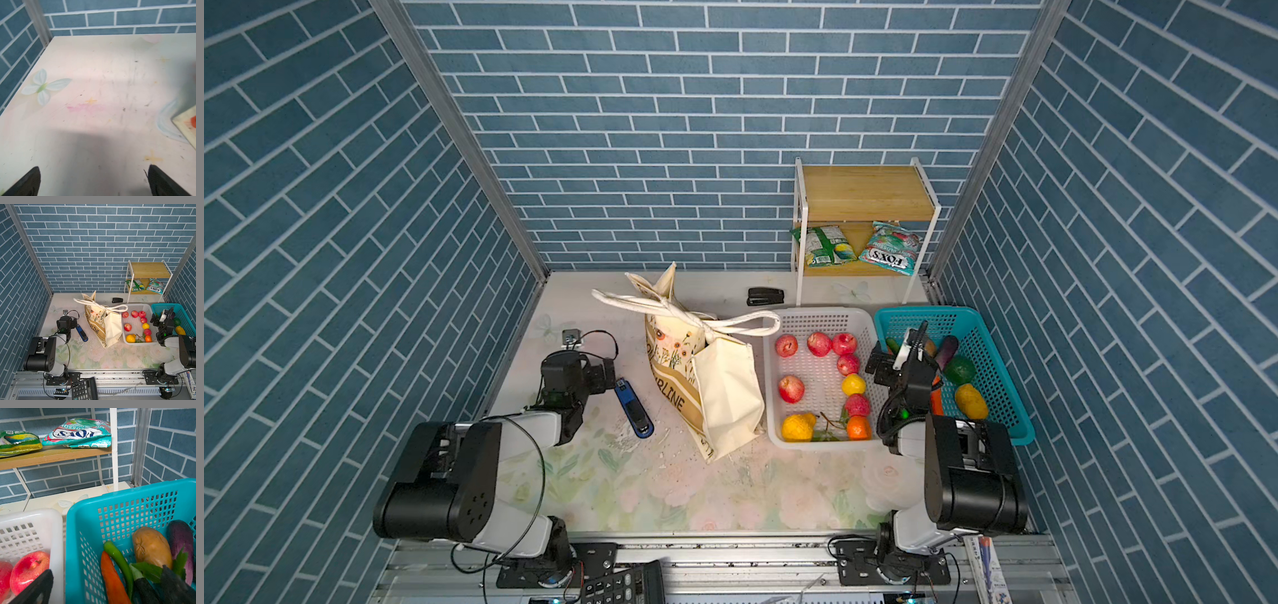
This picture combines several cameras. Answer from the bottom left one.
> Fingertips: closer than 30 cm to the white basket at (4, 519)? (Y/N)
Y
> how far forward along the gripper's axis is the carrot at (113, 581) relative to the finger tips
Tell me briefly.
4.2 cm or so.
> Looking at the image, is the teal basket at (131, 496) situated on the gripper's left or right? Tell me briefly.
Right, as far as I can tell.
